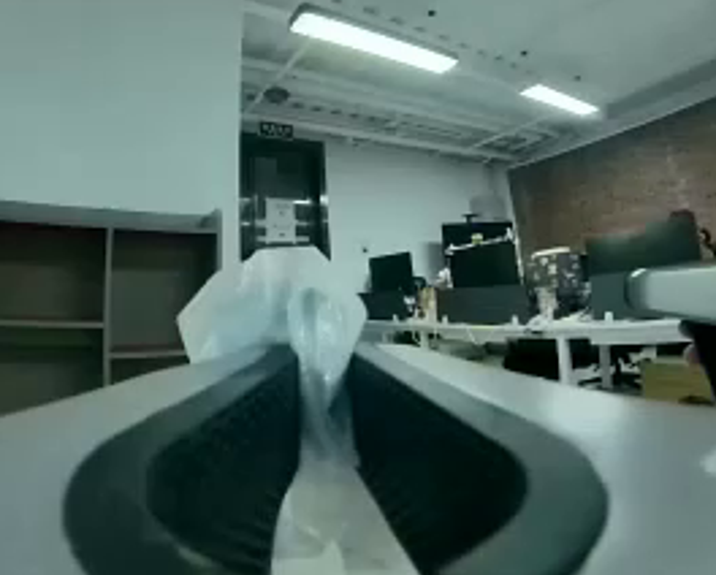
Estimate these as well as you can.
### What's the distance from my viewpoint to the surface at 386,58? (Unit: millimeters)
2897 millimeters.

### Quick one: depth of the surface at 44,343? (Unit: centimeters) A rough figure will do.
80 centimeters.

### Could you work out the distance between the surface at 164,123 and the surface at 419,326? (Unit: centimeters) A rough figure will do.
254 centimeters.

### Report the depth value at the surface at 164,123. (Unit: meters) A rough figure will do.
0.96 meters.

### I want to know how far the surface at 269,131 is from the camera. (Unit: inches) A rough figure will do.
125 inches.

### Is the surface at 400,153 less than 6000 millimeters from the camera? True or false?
True.

